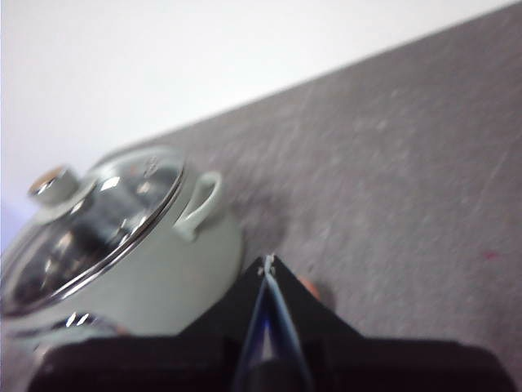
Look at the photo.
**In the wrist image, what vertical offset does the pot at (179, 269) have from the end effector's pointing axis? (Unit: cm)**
11 centimetres down

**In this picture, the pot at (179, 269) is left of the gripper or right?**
Left

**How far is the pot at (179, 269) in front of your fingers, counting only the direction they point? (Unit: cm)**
17 centimetres

